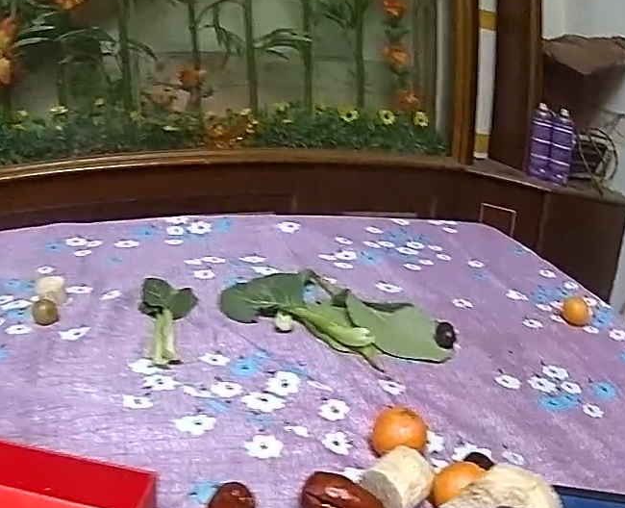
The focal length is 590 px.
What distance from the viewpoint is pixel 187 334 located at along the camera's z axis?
0.49 metres

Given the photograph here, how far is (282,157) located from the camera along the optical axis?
1456 millimetres

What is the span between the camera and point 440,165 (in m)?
1.60

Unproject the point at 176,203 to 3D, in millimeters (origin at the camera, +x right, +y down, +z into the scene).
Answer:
(-320, -125, 1404)

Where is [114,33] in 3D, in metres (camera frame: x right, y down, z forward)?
(-0.429, -0.558, 1.320)

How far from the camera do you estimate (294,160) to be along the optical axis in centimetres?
146.8

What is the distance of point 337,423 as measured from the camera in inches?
15.04

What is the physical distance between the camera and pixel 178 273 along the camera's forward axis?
61.3 centimetres

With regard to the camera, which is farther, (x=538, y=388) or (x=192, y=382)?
(x=538, y=388)

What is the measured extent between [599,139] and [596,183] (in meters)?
0.14

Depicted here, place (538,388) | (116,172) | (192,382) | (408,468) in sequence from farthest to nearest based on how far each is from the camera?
(116,172)
(538,388)
(192,382)
(408,468)

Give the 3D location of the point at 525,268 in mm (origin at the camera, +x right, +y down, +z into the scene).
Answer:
(285, 4, 758)

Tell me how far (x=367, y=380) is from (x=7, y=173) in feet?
3.65

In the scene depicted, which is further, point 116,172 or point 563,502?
point 116,172

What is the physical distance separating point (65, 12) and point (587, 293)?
1.21 m

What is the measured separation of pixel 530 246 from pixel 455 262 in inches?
40.13

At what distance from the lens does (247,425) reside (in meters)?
0.36

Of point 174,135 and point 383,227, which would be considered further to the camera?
point 174,135

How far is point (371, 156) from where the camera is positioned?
1.55 metres

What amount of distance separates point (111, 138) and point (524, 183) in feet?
3.62

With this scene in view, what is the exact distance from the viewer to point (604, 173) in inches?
69.08

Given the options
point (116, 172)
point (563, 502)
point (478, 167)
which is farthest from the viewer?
point (478, 167)

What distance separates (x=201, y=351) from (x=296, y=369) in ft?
0.26
